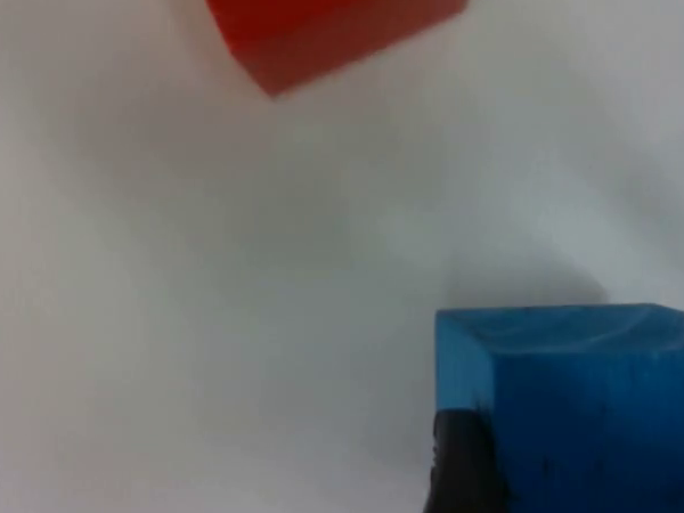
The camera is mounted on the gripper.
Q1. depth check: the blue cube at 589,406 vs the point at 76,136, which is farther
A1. The point at 76,136.

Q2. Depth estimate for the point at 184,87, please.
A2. 16.5 centimeters.

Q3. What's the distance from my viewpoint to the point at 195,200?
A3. 16.6 centimeters.

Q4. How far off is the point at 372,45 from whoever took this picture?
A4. 16.1 centimeters.

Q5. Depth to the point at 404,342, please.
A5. 16.8 centimeters.

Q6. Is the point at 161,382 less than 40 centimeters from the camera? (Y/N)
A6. Y.

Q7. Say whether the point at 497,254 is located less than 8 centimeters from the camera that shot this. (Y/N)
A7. N.

